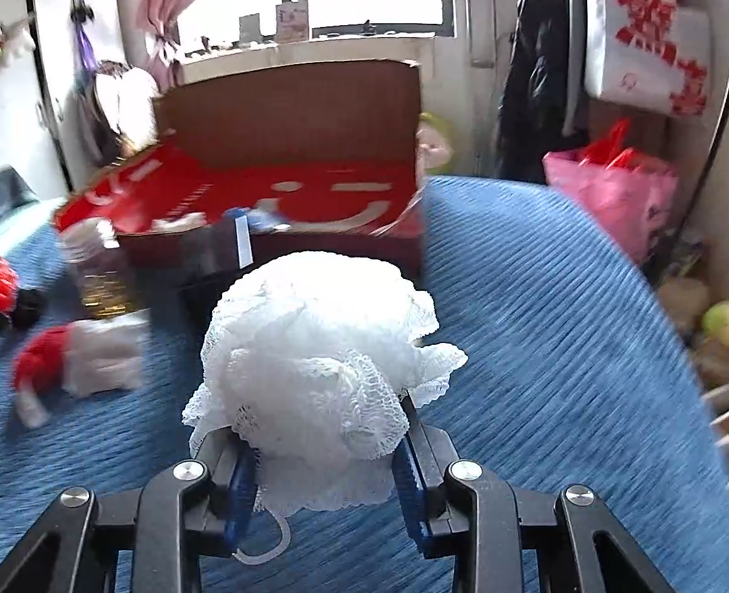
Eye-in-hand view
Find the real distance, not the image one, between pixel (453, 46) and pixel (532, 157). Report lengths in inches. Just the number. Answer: 37.0
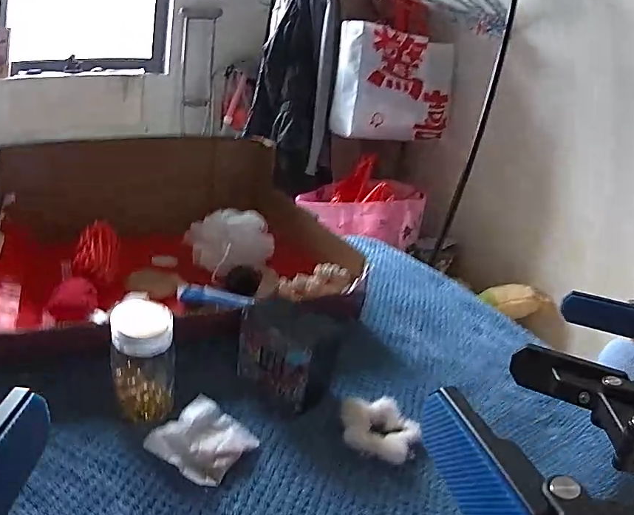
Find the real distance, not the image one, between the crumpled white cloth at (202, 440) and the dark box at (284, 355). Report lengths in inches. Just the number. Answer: 3.4
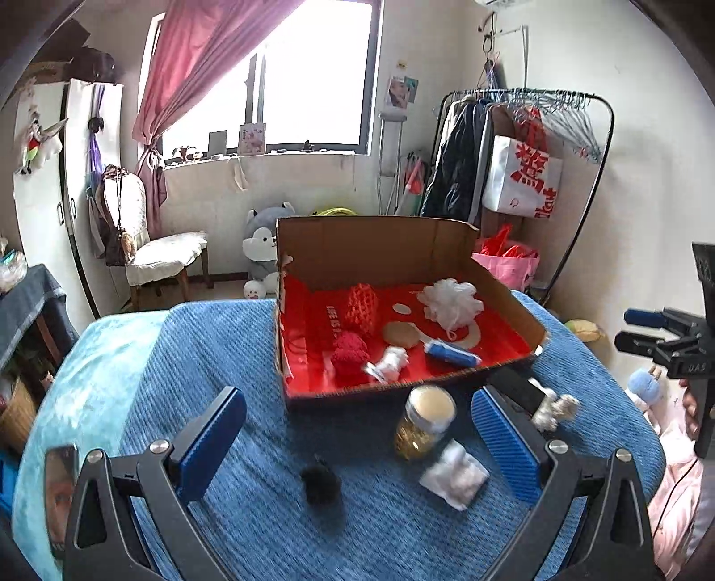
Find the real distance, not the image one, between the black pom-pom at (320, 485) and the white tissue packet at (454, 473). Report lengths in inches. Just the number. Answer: 5.0
